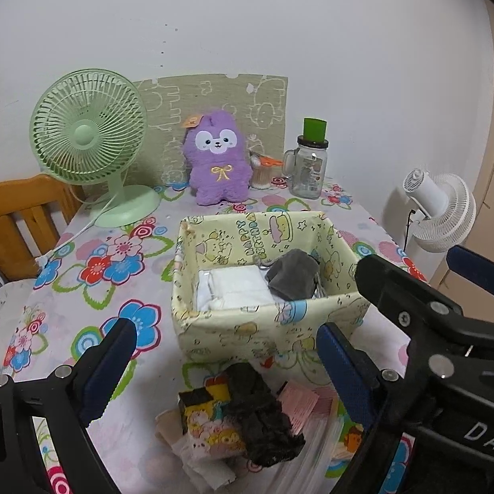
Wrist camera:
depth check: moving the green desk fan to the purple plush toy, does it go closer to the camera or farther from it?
Farther.

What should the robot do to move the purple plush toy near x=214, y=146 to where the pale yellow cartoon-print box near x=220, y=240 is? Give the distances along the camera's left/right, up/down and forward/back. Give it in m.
Right by 0.017 m / down by 0.208 m / back by 0.160 m.

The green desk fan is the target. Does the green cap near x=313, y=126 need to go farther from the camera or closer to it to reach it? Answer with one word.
Closer.

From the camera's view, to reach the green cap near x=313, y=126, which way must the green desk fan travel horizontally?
Right.

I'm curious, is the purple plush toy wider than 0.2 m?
No.

